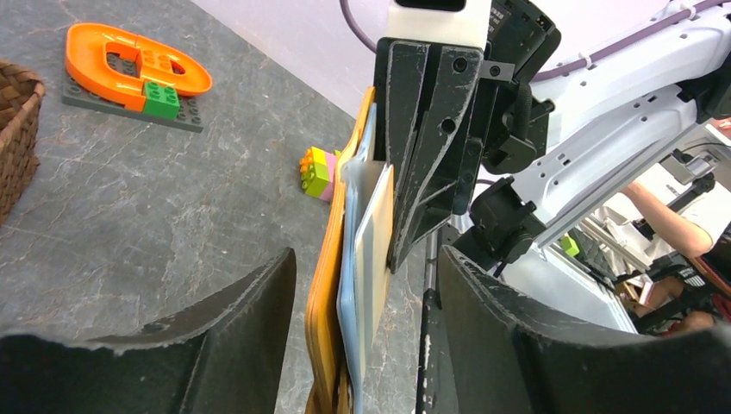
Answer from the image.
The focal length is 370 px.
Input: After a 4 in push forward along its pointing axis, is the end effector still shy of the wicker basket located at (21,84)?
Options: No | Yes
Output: Yes
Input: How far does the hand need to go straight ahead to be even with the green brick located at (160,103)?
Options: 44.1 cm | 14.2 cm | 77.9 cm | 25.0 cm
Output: 25.0 cm
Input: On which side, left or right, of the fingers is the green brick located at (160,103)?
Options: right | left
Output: left
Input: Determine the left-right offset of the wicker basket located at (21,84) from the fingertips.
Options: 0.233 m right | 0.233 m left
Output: 0.233 m left
